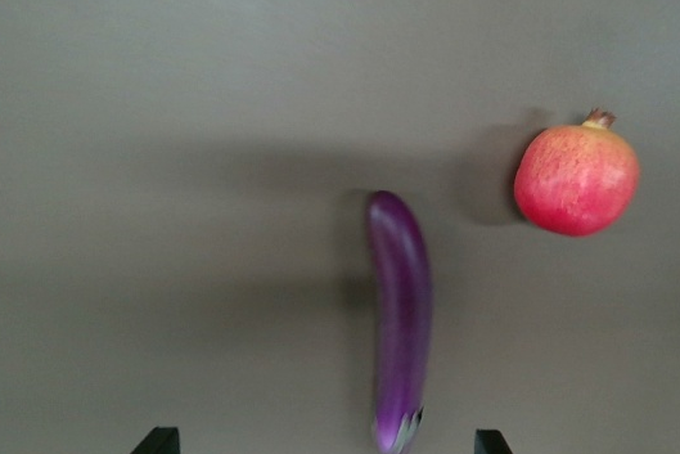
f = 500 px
**Question:** If the eggplant started tipping sideways toward the red fruit at pixel <577, 176>, which side of the eggplant, left or right as the camera sees it, would need a brace?
**Answer:** right

**Question:** Which side of the eggplant would I tap, left or right as seen in the image, to move it farther from the red fruit at pixel <577, 176>?
**Answer:** right

**Question:** If you rotated this photo by 180 degrees, would the eggplant be the higher of the two, compared with the red fruit at pixel <577, 176>?
**Answer:** yes

